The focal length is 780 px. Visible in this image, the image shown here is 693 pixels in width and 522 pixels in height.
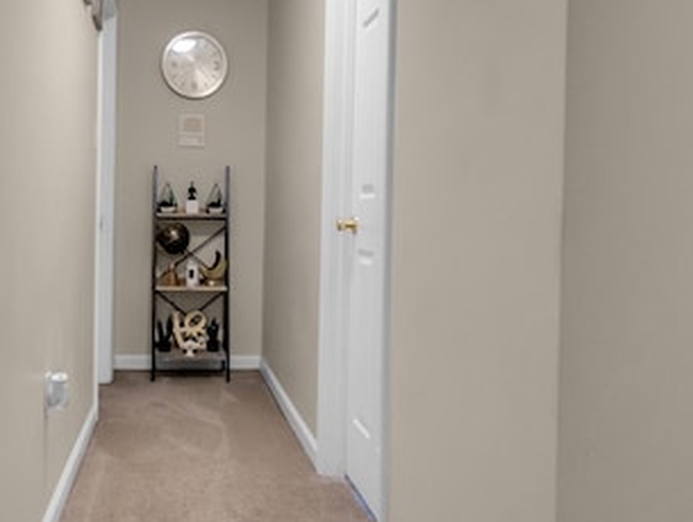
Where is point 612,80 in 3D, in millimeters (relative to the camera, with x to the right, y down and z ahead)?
(364, -255, 1160)

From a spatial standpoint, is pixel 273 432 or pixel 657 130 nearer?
pixel 657 130

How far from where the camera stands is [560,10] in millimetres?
1195

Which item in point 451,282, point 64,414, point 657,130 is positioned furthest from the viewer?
point 64,414

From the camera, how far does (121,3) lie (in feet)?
14.9

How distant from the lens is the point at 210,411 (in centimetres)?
373

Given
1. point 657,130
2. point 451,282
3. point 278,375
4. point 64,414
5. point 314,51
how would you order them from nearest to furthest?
point 657,130
point 451,282
point 64,414
point 314,51
point 278,375

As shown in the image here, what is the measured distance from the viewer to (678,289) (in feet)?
3.67

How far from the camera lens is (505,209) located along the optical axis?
1376mm

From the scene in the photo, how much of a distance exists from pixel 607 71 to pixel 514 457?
0.62 meters

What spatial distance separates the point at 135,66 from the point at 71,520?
3058 millimetres

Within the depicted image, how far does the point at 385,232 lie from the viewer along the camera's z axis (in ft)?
6.79

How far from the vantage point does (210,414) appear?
12.1 feet

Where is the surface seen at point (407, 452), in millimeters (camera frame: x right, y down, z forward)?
(132, 445, 1871)

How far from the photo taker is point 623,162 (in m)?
1.15

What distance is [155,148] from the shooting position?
4.64 m

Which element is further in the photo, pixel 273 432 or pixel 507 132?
pixel 273 432

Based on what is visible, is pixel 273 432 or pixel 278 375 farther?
pixel 278 375

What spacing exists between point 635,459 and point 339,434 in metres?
1.84

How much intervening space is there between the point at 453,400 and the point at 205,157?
11.2 feet

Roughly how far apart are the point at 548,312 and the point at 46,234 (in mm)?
1371

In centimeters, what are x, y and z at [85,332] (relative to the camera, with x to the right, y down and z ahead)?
(-104, 29, 300)

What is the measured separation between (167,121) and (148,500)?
2.72 m
